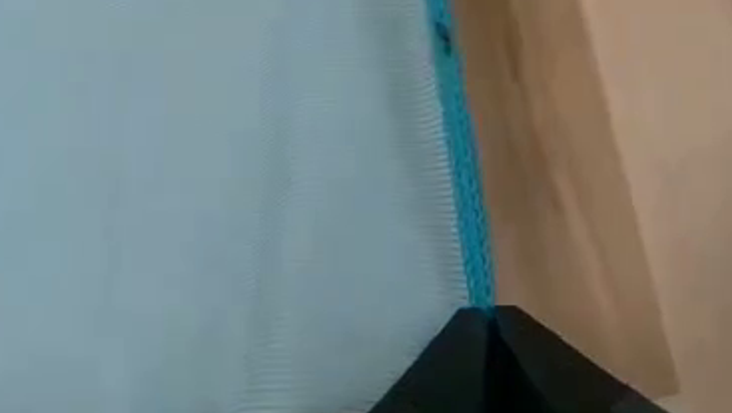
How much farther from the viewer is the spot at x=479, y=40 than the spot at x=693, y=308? around 3.1 cm
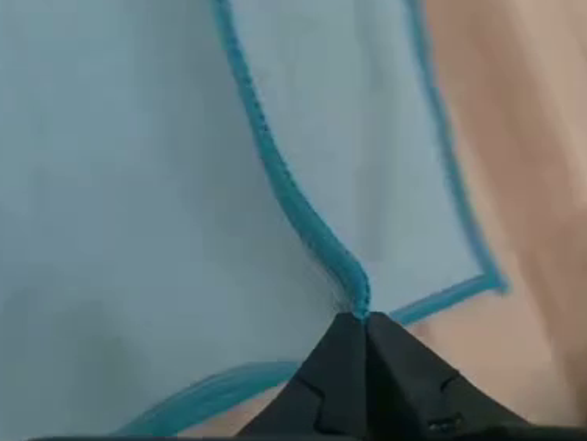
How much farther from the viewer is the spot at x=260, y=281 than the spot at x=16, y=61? around 2.3 cm
